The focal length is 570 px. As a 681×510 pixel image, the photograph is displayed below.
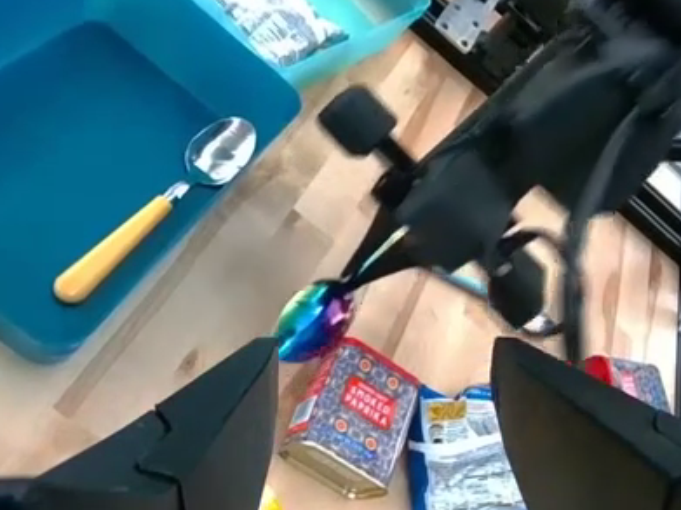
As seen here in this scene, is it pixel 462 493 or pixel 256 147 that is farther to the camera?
pixel 256 147

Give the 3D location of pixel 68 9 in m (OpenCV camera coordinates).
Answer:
(-0.199, -0.180, 0.412)

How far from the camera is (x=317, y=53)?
18.22 inches

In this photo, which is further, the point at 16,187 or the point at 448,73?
the point at 448,73

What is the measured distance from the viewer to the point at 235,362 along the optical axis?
0.092 m

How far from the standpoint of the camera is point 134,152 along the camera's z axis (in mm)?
405

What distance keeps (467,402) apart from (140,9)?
38.4 cm

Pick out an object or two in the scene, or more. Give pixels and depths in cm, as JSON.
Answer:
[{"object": "yellow-handled spoon", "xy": [154, 213], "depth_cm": 37.9}]

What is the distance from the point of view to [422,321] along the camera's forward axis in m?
0.469

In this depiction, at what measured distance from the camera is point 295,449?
343 millimetres

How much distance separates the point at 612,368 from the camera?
0.494 meters

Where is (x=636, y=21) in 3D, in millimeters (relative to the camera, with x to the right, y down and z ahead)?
(147, -115, 279)

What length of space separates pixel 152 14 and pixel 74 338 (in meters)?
0.249

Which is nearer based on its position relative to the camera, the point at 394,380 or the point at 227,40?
the point at 394,380

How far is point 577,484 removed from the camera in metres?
0.077

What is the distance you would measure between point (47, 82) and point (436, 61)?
41.9 centimetres

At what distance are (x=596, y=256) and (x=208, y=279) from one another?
45.8 centimetres

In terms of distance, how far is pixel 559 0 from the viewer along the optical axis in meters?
0.564
